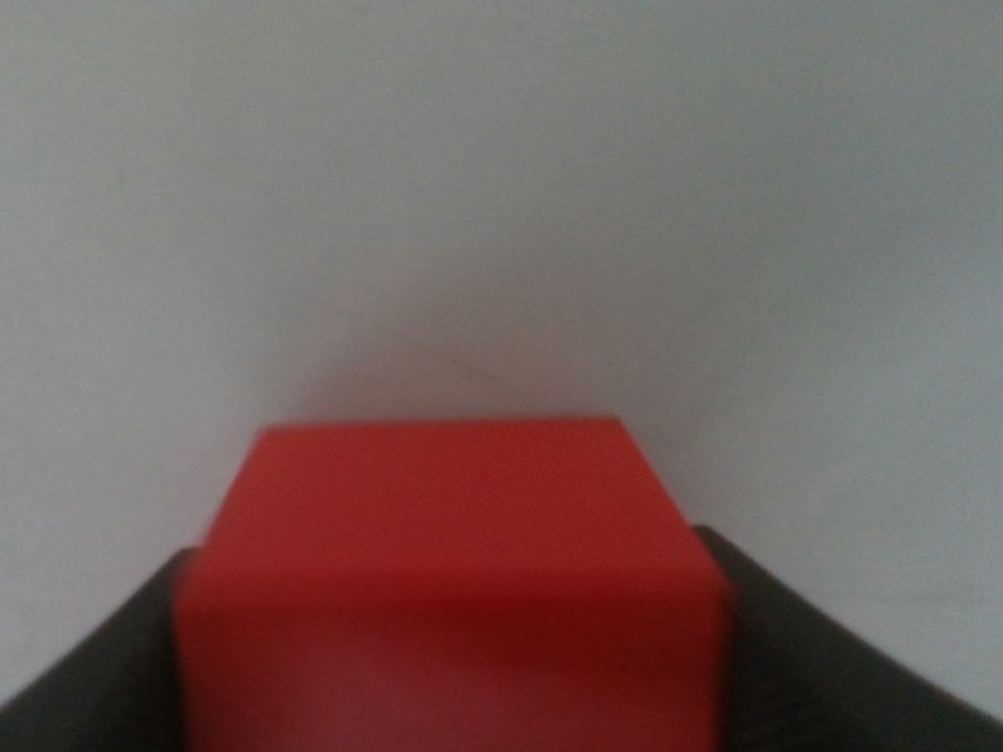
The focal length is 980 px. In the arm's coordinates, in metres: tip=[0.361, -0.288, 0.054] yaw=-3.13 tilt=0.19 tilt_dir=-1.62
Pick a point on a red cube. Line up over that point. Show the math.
Red cube: pixel (452, 580)
Spot straight below the gripper: (465, 603)
Offset right in the picture ≈ -0.002 m
Offset up in the picture ≈ 0.010 m
Picture right, in the arm's axes = (cos(yaw), sin(yaw)) = (cos(-3.13), sin(-3.13)) = (-1.000, -0.012)
Picture up, in the arm's axes = (-sin(yaw), cos(yaw)) = (0.012, -1.000)
Move = offset right * picture right + offset up * picture up = -0.002 * (-1.000, -0.012) + 0.010 * (0.012, -1.000) = (0.002, -0.010) m
New position = tip + move = (0.361, -0.288) + (0.002, -0.010) = (0.363, -0.298) m
Length of the move = sqrt(0.002^2 + (-0.010)^2) = 0.010 m
Lined up already (within 0.02 m)? 0.010 < 0.02, so yes
